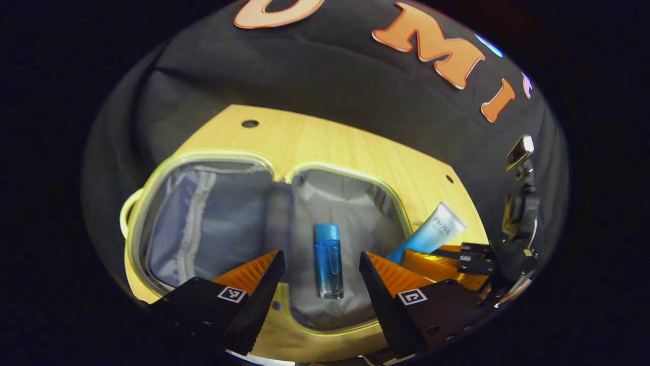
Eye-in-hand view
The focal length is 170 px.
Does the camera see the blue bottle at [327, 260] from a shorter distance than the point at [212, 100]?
Yes.
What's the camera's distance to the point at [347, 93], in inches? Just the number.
17.4
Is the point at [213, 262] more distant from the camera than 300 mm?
No.
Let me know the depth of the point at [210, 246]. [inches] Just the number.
6.6
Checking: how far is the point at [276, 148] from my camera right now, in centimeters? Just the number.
40.9
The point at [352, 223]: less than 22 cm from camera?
No.
